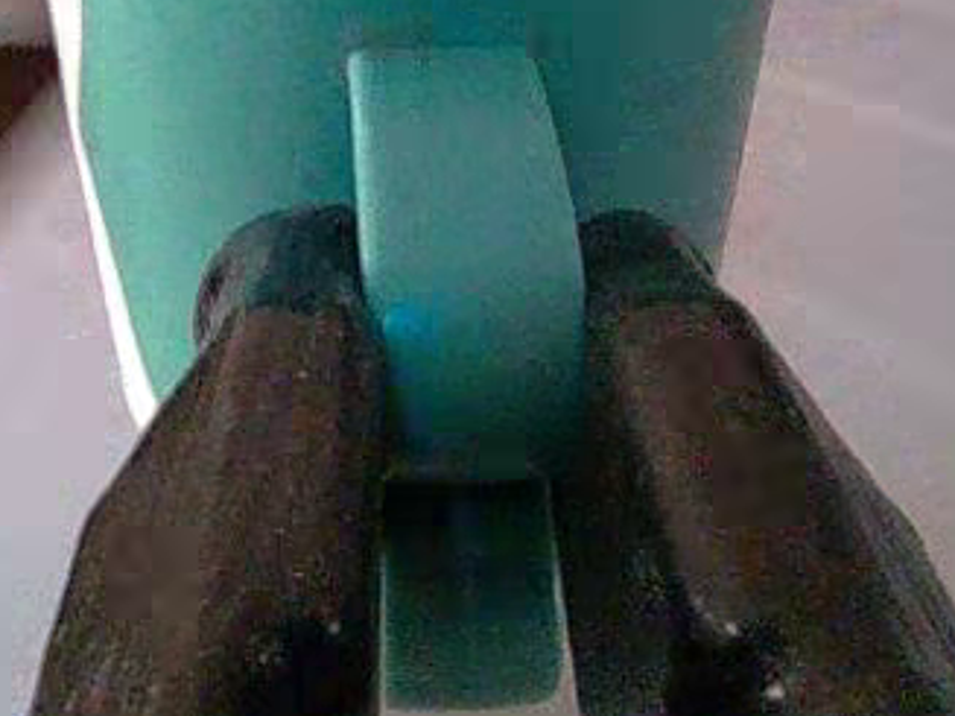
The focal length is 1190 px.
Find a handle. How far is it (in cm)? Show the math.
Position in the image: (465, 200)
Edge pixels: (457, 51), (498, 701)
Size in the image = √((498 - 457)² + (701 - 51)²) = 651 px
Actual size ≈ 4.9 cm
Distance from the camera = focal length × actual size / size in the image = 1190 × 4.9 / 651 = 9.0 cm
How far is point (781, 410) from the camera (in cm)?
6.8
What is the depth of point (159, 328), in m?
0.126
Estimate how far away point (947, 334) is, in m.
0.222
